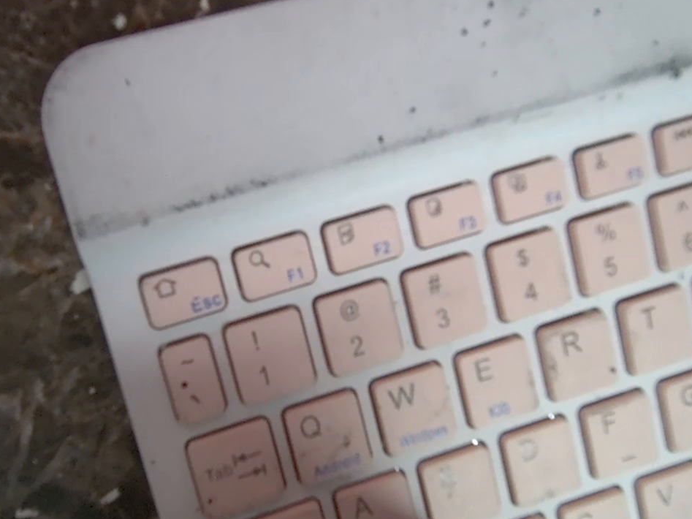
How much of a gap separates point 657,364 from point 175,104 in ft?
0.328

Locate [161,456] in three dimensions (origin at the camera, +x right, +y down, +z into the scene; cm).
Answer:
(-3.3, 3.2, 8.2)

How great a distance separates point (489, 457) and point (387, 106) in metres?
0.063

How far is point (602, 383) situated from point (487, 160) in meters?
0.045

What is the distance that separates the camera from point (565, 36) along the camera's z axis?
0.098 meters

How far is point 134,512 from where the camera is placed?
0.089 meters

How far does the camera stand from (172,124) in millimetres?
85

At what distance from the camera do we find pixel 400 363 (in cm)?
9.0

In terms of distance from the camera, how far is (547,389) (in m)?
0.095

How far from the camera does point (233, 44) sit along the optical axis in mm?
88

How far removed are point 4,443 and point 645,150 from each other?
13.1 centimetres

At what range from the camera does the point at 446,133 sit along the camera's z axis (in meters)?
0.093

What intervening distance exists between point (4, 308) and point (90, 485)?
0.114ft

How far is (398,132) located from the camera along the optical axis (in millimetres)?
92

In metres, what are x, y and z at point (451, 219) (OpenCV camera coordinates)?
(0.019, -0.007, 0.092)

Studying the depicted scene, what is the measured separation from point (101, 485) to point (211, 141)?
64mm

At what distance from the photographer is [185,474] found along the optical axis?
82 millimetres

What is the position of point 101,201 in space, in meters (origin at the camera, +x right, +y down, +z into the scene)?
(-0.042, -0.009, 0.083)
